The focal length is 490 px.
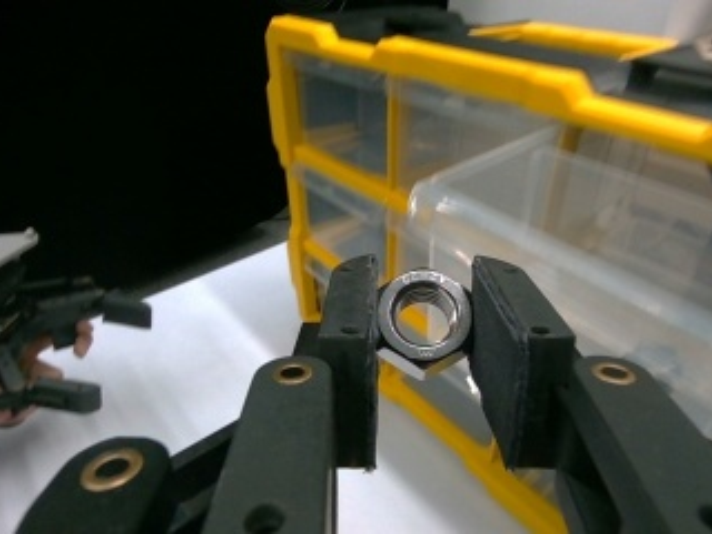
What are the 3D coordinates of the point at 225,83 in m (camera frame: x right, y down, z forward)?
(-0.373, -0.529, 1.414)

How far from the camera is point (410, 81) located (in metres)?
0.28

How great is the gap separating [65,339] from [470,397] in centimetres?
33.2

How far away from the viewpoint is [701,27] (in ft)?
4.17

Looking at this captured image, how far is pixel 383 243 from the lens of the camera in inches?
14.83

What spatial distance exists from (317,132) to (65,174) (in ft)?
3.63

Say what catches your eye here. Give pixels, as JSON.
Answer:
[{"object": "steel hex nut", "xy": [423, 314]}, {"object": "pulled-out clear drawer", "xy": [648, 268]}]

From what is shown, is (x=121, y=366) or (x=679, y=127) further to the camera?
(x=121, y=366)

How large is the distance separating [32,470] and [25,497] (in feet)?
0.08

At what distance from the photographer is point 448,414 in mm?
403

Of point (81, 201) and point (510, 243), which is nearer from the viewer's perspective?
point (510, 243)

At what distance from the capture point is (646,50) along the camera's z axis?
0.878 ft

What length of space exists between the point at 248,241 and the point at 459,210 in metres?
1.62

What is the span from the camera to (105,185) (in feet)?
4.35

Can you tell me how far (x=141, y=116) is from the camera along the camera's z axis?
1302 millimetres

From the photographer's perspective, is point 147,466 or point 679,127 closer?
point 147,466

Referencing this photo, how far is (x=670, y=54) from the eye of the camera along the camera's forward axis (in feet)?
0.84

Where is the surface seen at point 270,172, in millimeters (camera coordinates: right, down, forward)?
(-284, -317, 1643)
